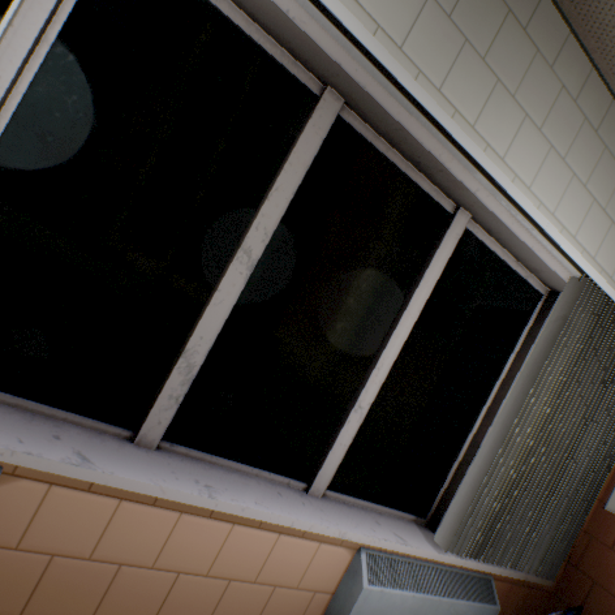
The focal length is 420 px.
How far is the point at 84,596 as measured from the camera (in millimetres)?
1531

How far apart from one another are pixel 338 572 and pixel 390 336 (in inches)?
47.3

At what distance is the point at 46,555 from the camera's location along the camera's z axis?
143 centimetres

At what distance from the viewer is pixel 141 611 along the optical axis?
1.66 m

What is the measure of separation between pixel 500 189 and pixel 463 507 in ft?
5.36

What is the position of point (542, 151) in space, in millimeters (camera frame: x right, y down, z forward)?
(1161, -782, 2138)

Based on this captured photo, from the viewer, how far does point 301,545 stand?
1990 mm

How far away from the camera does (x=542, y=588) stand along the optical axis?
3195mm

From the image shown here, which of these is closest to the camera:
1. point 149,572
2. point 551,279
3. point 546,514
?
point 149,572

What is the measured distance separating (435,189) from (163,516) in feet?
6.18

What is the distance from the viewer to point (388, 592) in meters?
2.14

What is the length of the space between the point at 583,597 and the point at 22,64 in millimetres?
4340

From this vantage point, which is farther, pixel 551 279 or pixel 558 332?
pixel 551 279

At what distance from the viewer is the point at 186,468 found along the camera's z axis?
1684 millimetres

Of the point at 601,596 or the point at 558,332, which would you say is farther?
the point at 601,596

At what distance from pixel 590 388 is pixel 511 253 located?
37.5 inches

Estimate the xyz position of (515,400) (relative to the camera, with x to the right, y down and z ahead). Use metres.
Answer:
(1.10, 0.49, 2.35)

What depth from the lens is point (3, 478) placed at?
4.27 ft

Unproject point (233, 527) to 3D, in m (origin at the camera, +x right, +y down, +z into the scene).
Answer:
(-0.32, 0.92, 1.78)

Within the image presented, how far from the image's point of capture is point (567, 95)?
2.13 meters

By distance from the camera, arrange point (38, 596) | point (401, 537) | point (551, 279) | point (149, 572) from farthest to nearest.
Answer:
point (551, 279) > point (401, 537) > point (149, 572) > point (38, 596)

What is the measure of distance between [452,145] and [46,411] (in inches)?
74.4

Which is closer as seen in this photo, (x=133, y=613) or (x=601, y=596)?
(x=133, y=613)
